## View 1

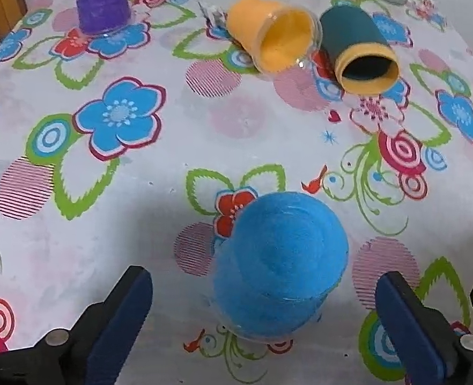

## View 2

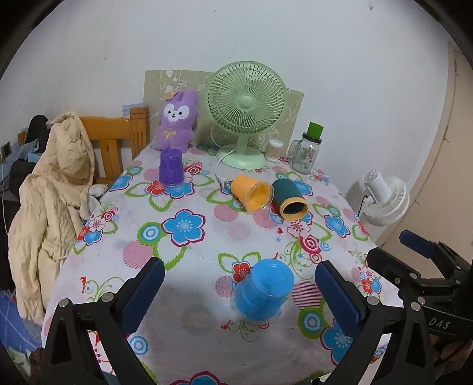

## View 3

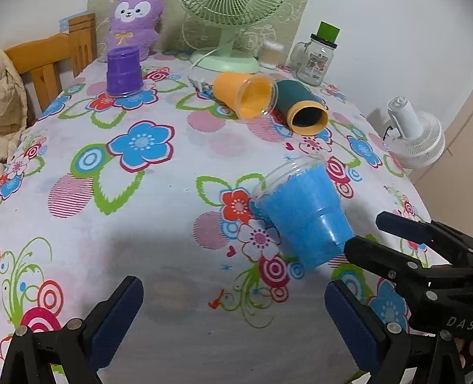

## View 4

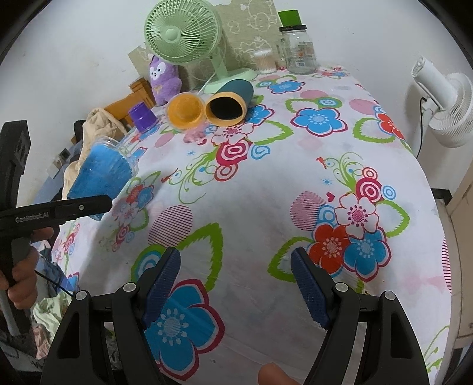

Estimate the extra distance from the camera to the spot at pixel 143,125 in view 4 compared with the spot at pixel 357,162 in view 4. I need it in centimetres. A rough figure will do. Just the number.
27
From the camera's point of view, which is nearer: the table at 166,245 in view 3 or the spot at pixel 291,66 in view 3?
table at 166,245 in view 3
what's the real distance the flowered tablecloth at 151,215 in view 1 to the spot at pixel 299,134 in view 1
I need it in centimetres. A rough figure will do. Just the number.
14
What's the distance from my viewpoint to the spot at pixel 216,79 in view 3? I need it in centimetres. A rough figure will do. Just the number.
31
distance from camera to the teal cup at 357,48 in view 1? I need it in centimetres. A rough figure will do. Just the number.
27
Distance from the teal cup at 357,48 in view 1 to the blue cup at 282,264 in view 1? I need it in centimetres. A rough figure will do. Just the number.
23
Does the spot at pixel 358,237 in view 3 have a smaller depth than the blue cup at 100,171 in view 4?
yep
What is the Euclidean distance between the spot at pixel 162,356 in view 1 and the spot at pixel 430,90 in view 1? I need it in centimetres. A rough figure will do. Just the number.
39
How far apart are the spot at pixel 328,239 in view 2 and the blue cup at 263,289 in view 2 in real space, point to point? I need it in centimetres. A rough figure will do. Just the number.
27
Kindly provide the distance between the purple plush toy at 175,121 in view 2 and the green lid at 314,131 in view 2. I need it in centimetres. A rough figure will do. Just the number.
47
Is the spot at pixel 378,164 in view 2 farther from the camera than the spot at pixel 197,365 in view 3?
yep
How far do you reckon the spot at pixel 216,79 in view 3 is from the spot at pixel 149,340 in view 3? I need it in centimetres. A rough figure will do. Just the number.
34
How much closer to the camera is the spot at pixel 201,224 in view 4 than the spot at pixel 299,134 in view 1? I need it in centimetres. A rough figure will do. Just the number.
10
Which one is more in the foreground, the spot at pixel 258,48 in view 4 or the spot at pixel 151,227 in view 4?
spot at pixel 151,227 in view 4
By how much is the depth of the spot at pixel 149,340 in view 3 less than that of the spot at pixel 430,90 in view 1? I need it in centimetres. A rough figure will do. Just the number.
21
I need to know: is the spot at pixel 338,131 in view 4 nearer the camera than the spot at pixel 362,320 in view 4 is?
nope
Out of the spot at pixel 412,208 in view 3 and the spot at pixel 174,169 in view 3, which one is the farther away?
spot at pixel 412,208 in view 3
